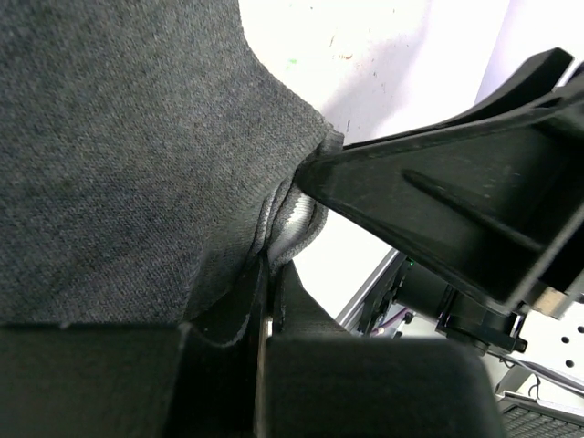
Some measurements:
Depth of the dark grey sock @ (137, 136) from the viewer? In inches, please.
3.3 in

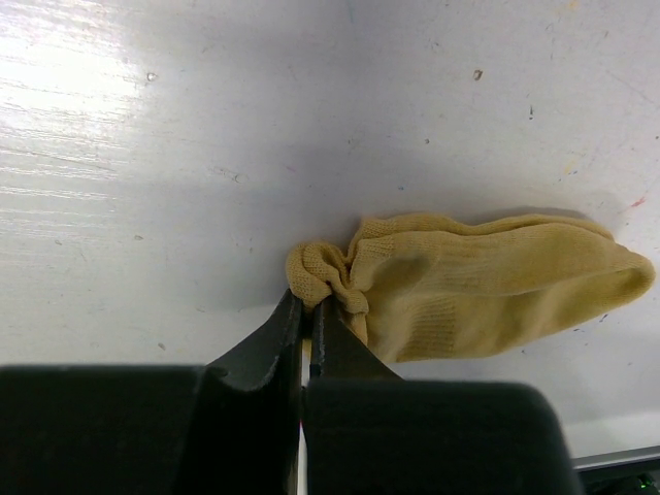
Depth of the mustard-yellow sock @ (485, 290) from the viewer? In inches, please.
6.1 in

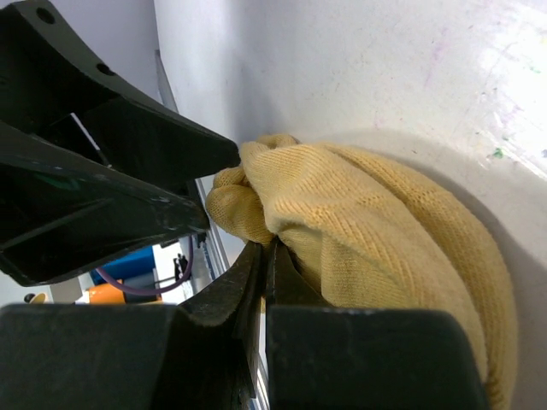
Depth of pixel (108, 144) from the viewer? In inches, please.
6.8 in

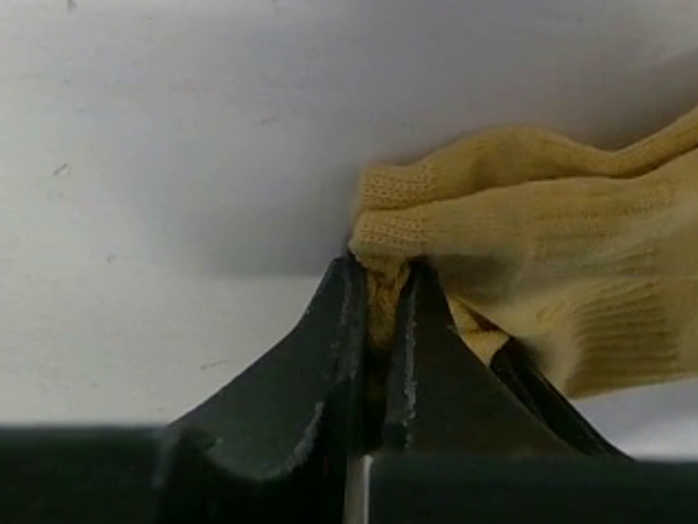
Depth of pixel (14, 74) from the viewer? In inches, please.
4.6 in

